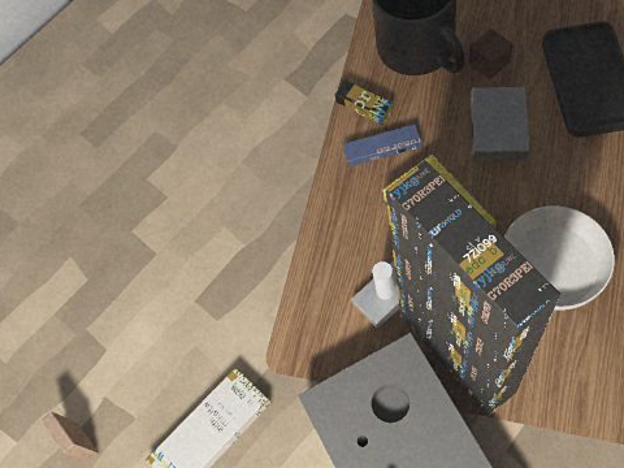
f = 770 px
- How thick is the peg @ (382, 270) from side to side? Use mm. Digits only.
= 17
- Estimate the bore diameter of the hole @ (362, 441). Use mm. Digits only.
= 9
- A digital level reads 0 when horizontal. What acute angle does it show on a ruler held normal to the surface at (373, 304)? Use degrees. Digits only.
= 89
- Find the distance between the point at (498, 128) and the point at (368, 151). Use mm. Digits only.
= 127
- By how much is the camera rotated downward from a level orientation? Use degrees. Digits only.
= 65
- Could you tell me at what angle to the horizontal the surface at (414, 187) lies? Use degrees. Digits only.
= 0
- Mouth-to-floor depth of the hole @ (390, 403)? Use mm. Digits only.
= 16
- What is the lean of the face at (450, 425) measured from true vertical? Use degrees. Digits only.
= 90
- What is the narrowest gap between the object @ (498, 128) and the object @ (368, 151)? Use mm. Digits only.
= 50
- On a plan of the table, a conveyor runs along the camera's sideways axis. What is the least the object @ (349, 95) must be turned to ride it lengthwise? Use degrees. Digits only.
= 34
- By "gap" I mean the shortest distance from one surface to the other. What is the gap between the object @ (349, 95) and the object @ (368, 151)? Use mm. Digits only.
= 15
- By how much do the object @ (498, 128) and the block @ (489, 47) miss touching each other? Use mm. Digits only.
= 21
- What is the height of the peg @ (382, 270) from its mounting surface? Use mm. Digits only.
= 49
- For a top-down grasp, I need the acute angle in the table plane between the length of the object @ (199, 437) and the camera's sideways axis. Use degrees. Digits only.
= 46
